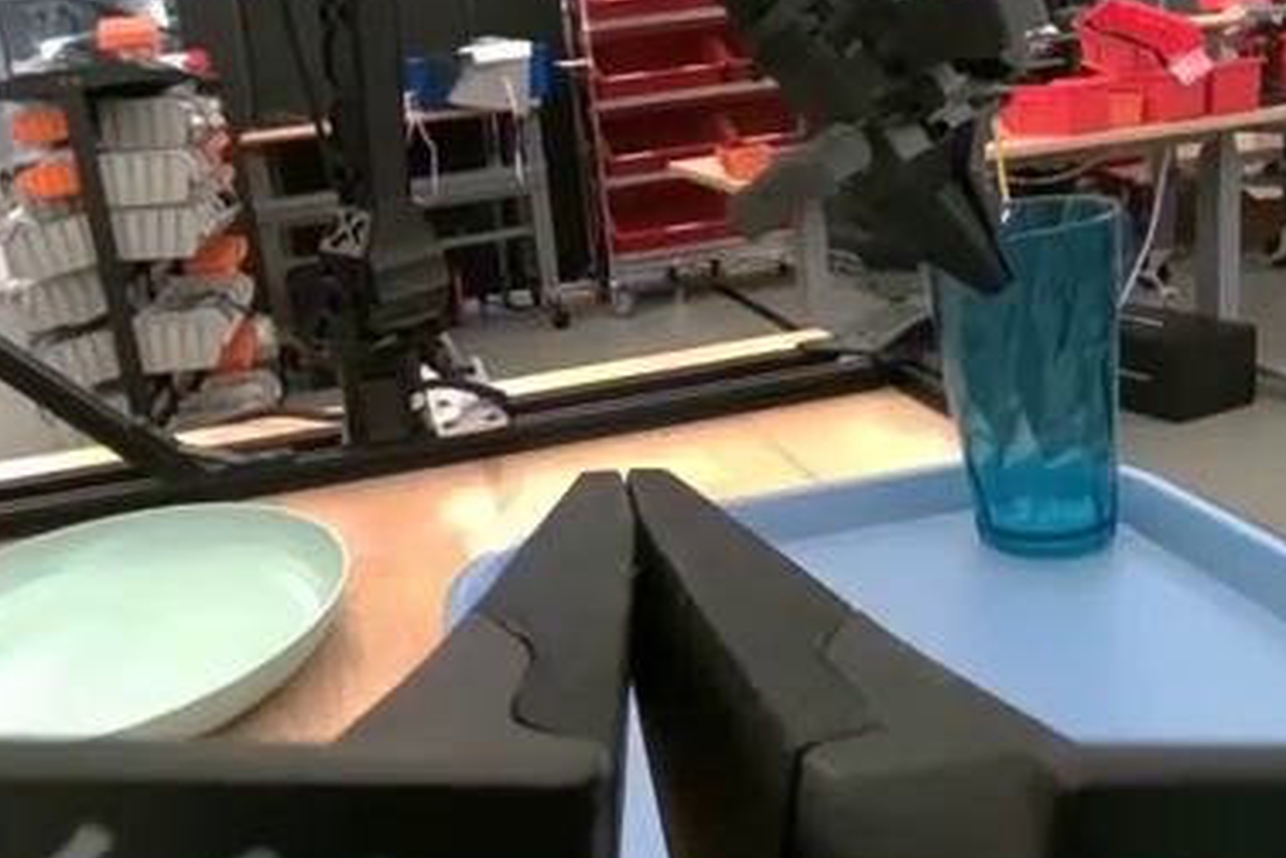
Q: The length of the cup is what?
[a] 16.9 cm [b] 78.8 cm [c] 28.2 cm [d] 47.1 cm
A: [a] 16.9 cm
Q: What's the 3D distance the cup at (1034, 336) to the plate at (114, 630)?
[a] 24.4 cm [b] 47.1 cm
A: [b] 47.1 cm
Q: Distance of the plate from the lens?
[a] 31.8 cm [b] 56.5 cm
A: [b] 56.5 cm
